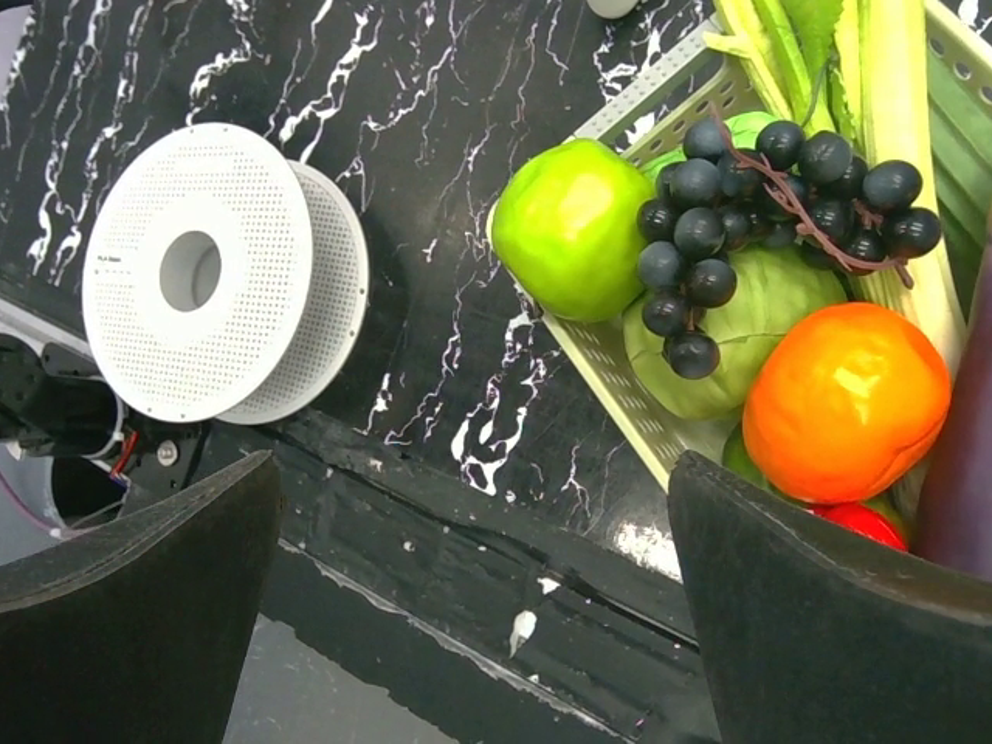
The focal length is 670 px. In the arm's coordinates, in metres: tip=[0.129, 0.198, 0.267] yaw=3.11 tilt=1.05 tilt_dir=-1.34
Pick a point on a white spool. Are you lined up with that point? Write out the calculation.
White spool: at (203, 272)
Where the gripper would land, going straight down: (656, 459)
Offset right in the picture ≈ -0.294 m
Offset up in the picture ≈ 0.130 m
Picture right, in the arm's axes = (cos(yaw), sin(yaw)) = (cos(3.11), sin(3.11)) = (-1.000, 0.032)
Picture up, in the arm's axes = (-sin(yaw), cos(yaw)) = (-0.032, -1.000)
Move = offset right × picture right + offset up × picture up = -0.294 × (-1.000, 0.032) + 0.130 × (-0.032, -1.000) = (0.290, -0.139) m
Goal = tip + move = (0.129, 0.198) + (0.290, -0.139) = (0.419, 0.059) m
Distance to move = √(0.290² + (-0.139)²) = 0.322 m
Lined up (within 0.02 m)? 0.322 ≥ 0.02, so no
